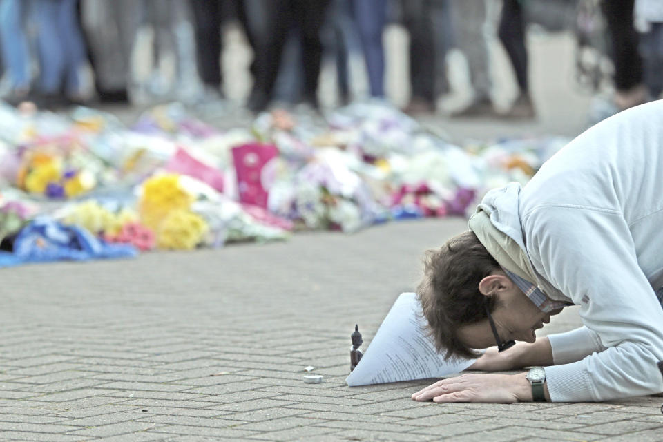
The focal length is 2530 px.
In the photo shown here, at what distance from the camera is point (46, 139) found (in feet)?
65.1

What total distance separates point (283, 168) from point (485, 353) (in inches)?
377

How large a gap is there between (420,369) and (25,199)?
10.0 meters

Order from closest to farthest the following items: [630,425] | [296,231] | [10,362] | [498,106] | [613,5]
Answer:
[630,425]
[10,362]
[296,231]
[613,5]
[498,106]

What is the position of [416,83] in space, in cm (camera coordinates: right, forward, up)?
(99, 2972, 162)

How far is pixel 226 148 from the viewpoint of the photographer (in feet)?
65.6

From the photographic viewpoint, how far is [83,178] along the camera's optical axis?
18.5m

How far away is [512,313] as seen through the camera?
713 centimetres

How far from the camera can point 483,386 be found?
7.51 metres

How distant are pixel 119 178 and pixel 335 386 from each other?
35.4ft

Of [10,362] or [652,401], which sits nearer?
[652,401]

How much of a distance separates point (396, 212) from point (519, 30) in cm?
896

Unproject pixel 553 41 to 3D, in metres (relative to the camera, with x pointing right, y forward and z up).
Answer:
(3.10, 35.25, 2.50)

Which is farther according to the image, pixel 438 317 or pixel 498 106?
pixel 498 106

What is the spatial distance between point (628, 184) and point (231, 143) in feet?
42.5

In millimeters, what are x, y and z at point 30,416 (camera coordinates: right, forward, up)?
(-896, 7531, -581)

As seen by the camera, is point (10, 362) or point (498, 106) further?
point (498, 106)

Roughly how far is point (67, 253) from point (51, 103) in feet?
51.9

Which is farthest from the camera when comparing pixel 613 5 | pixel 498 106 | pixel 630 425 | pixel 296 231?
pixel 498 106

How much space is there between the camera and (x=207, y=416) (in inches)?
290

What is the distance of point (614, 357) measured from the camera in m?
6.93

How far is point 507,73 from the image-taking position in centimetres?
3325

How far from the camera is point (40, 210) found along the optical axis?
1670 centimetres
